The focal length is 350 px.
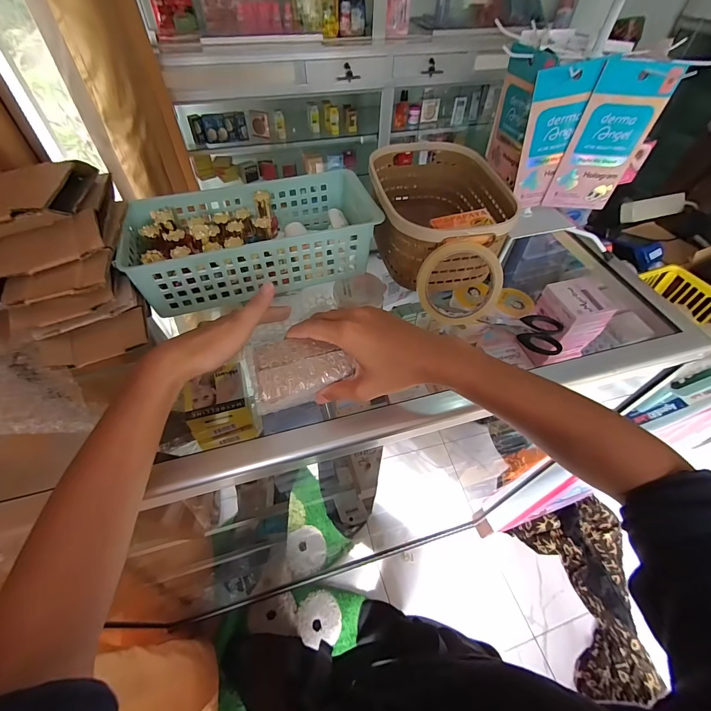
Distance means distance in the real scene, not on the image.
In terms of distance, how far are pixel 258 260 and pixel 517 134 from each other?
1.108 ft

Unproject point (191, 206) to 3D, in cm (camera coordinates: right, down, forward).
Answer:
(-21.5, -19.5, 46.0)

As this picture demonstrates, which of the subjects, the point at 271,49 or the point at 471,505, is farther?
the point at 271,49

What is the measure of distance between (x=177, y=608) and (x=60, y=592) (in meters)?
0.928

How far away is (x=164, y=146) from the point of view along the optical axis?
107.5 centimetres

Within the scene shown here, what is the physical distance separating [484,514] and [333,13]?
2.025 m

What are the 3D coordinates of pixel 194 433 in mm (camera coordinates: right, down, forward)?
(-239, 115, 522)

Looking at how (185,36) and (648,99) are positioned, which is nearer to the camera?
(648,99)

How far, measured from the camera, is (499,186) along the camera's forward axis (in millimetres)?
452

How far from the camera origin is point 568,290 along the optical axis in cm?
54.6

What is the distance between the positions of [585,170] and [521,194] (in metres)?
0.068

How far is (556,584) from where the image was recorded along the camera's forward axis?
114.2cm

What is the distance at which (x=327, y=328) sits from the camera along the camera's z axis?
30.4 cm

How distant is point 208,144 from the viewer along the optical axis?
1575mm

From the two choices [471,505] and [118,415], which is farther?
[471,505]

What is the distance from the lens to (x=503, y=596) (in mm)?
1125

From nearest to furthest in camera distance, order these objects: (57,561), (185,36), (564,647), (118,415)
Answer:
(57,561), (118,415), (564,647), (185,36)

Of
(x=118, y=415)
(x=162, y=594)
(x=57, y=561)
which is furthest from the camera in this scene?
(x=162, y=594)

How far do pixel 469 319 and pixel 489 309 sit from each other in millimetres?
285

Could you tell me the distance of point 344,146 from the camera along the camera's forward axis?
5.548 ft

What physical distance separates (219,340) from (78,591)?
0.635 ft

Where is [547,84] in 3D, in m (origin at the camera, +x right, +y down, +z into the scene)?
(0.190, -0.268, 0.348)

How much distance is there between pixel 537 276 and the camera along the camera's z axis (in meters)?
0.731
